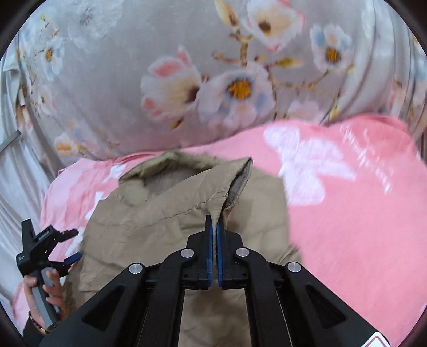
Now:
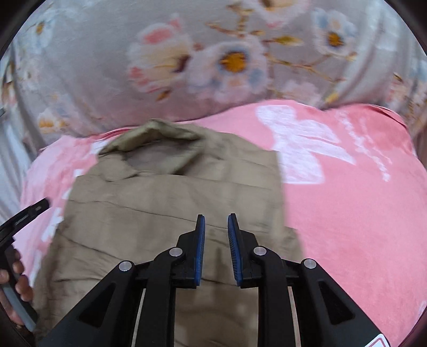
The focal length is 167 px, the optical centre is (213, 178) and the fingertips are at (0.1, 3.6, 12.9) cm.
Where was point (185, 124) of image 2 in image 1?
[199, 153]
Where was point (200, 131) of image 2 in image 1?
[213, 159]
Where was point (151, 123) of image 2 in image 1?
[168, 154]
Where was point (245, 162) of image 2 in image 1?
[254, 185]
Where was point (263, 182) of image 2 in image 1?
[270, 204]
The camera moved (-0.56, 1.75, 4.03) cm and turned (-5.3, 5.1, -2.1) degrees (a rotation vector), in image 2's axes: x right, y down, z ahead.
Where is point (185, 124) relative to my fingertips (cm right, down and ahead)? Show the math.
Match in image 1: (199, 153)
Lens distortion: too large to triangulate
Estimated depth: about 27.6 cm
Right of the camera: about -4.9 cm
Down from the camera: about -9.4 cm
Offset = (right, down, depth) - fingertips = (-4.9, -9.4, 27.6) - (0.1, 3.6, 12.9) = (-5.0, -13.0, 14.7) cm
Would closing now pinch that exact spot? no
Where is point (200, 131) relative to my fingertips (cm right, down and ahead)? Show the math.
Match in image 1: (213, 159)
Lens distortion: too large to triangulate
Estimated depth: about 26.9 cm
Right of the camera: about -2.1 cm
Down from the camera: about -7.9 cm
Offset = (right, down, depth) - fingertips = (-2.1, -7.9, 26.9) - (0.1, 3.6, 12.9) = (-2.2, -11.5, 14.0) cm
Would closing now pinch that exact spot? no
